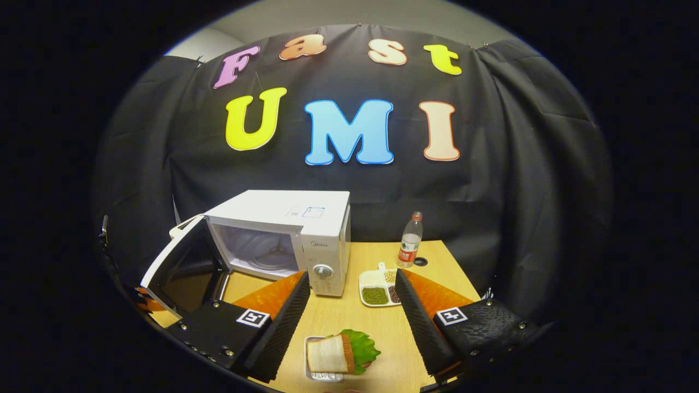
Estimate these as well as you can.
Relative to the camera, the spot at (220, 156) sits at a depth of 617 millimetres.
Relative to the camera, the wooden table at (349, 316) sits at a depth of 339 millimetres.
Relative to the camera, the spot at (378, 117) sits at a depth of 601 millimetres.
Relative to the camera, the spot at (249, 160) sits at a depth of 636 millimetres.
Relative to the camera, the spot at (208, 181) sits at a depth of 636 millimetres.
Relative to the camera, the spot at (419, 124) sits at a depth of 600 millimetres.
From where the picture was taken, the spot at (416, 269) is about 499 millimetres away.
